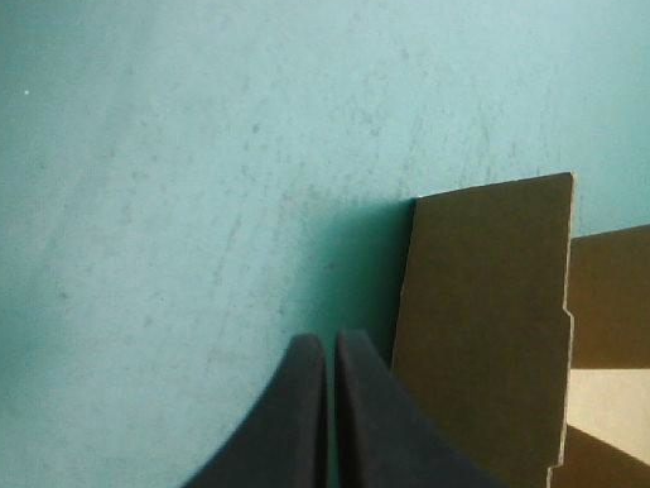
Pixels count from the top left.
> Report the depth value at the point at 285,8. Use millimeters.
311 mm
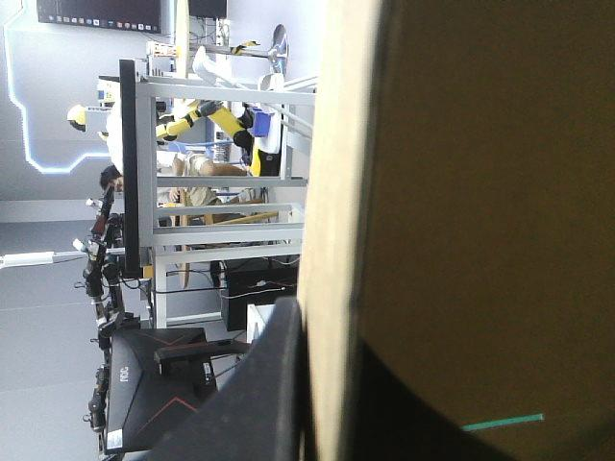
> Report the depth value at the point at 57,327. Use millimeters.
3181 mm
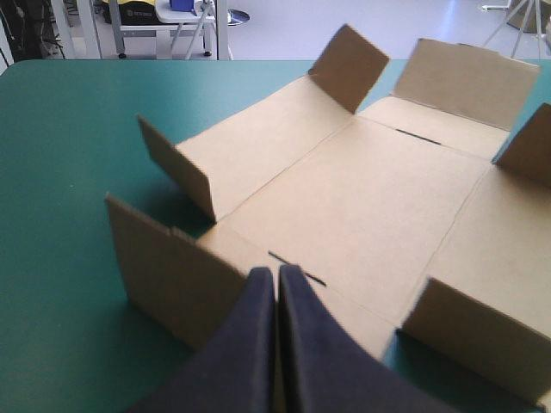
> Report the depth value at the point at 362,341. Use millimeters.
311 mm
